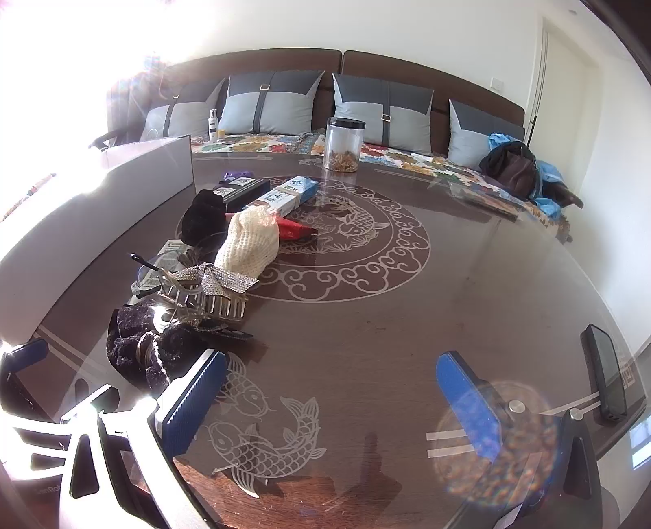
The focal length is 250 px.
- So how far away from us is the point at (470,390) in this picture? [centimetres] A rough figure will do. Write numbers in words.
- Eight centimetres.
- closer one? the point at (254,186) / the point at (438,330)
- The point at (438,330).
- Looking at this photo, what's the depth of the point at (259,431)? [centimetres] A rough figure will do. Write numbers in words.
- Fourteen centimetres.
